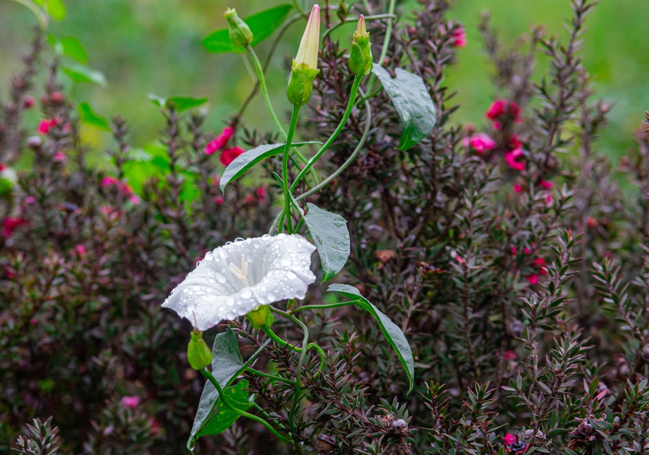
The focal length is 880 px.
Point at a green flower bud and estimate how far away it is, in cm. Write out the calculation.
Position in the image: (306, 61)
Edges: (295, 104), (317, 6)
Span in pixels = √((317 − 295)² + (104 − 6)²) = 100 px
Actual span ≈ 3.9 cm
Distance from the camera = focal length × actual span ÷ span in pixels = 880 × 3.9 ÷ 100 = 34.3 cm
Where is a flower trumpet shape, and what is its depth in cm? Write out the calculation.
Position in the image: (244, 279)
Edges: (163, 306), (314, 249)
Span in pixels = √((314 − 163)² + (306 − 249)²) = 161 px
Actual span ≈ 6.0 cm
Distance from the camera = focal length × actual span ÷ span in pixels = 880 × 6.0 ÷ 161 = 32.8 cm
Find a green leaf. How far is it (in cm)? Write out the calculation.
Position in the image: (385, 328)
Edges: (345, 284), (414, 378)
Span in pixels = √((414 − 345)² + (378 − 284)²) = 117 px
Actual span ≈ 4.3 cm
Distance from the camera = focal length × actual span ÷ span in pixels = 880 × 4.3 ÷ 117 = 32.3 cm
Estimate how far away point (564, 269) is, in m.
0.382
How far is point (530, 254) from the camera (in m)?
0.440
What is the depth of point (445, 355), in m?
0.426
